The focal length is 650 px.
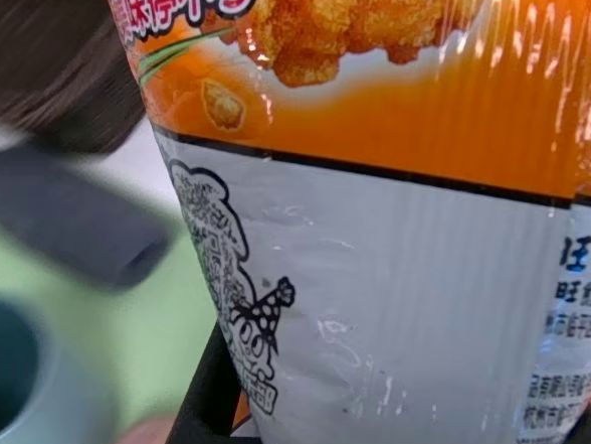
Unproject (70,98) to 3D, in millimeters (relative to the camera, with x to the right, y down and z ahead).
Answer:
(-121, -66, 357)

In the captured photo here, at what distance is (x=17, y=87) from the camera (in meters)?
0.491

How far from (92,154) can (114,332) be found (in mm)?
132

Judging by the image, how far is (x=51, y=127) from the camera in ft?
1.298

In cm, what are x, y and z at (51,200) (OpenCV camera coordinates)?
(-14.2, -1.2, 38.4)

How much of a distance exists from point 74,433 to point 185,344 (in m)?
0.087

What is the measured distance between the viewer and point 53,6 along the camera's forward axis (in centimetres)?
52.8

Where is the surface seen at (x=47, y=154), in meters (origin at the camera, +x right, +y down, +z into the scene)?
(-0.165, -0.044, 0.440)

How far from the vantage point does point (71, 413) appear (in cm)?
30.2

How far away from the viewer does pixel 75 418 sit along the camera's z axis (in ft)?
1.010

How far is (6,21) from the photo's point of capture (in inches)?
20.68

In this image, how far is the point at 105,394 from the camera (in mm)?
354

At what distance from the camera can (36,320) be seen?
11.40 inches

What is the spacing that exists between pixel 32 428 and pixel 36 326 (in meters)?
0.045

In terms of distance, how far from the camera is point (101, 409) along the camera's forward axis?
339 mm
